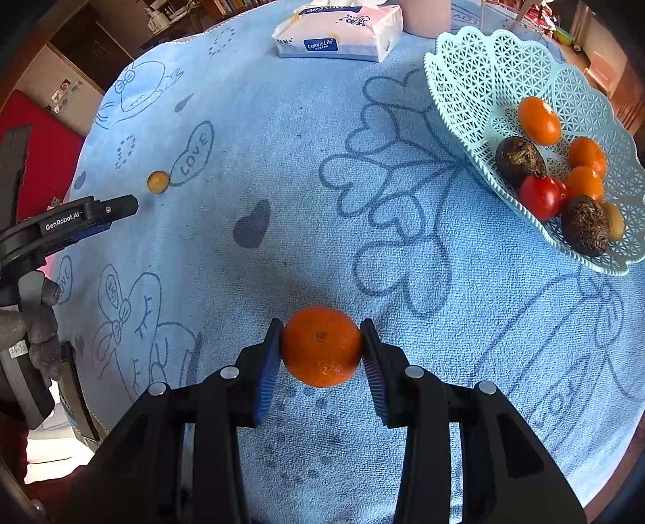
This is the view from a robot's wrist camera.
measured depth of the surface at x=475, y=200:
13.6 centimeters
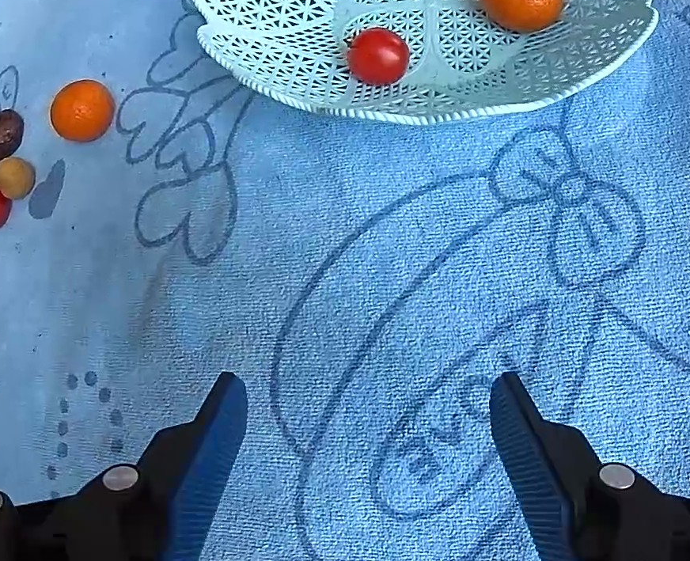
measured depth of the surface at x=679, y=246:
15.4 centimeters
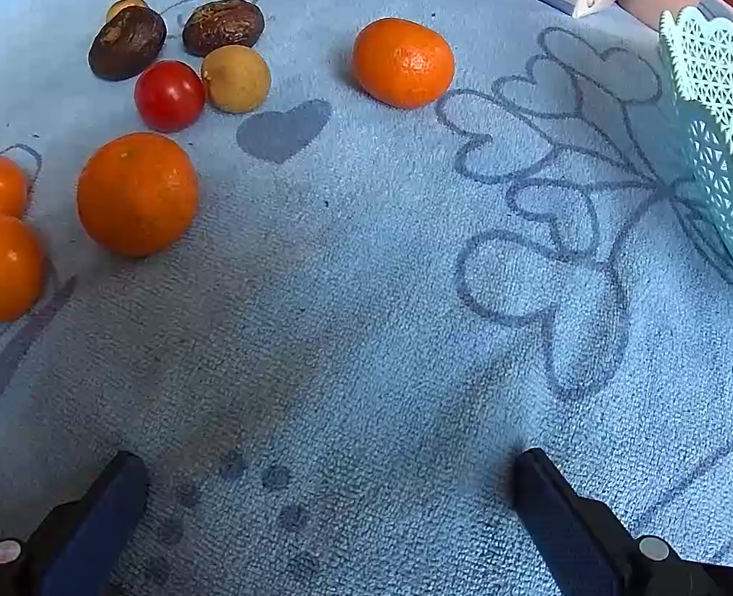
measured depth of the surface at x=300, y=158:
14.1 centimeters
